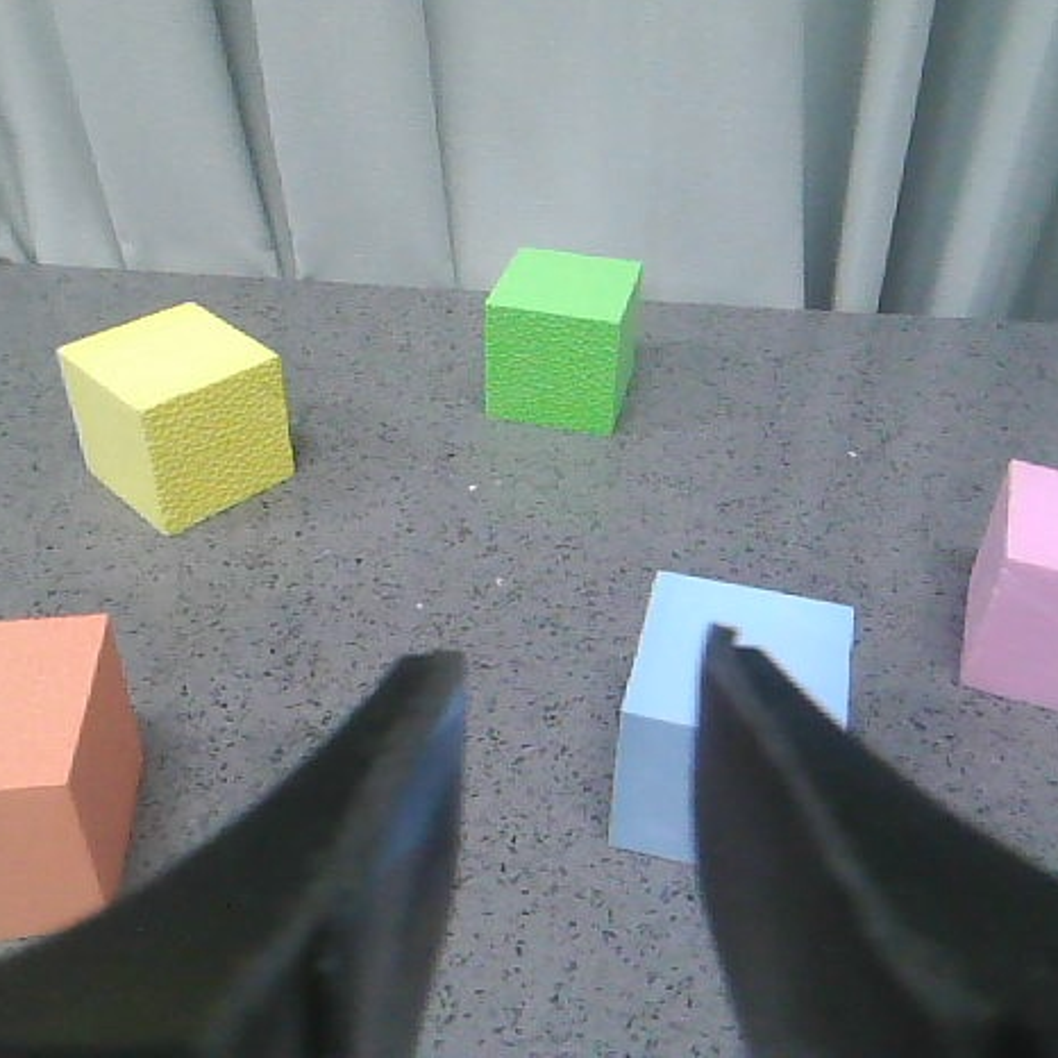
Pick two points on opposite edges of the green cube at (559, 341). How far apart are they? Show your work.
True span: about 8.2 cm
Opposite edges: (549, 425), (570, 254)
Apparent span = sqrt((570 - 549)^2 + (425 - 254)^2) = 172 px
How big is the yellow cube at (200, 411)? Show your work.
True span: about 9.0 cm
Opposite edges: (82, 451), (285, 383)
Apparent span = sqrt((285 - 82)^2 + (451 - 383)^2) = 214 px
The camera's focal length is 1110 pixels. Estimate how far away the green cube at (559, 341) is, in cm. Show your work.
Distance = focal length * true span / apparent span = 1110 * 8.2 / 172 = 52.9 cm
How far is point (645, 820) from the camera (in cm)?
32.7
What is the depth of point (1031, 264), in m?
0.65
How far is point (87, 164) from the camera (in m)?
0.60
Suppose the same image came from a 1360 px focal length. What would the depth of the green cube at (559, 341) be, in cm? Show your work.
Distance = focal length * true span / apparent span = 1360 * 8.2 / 172 = 64.8 cm
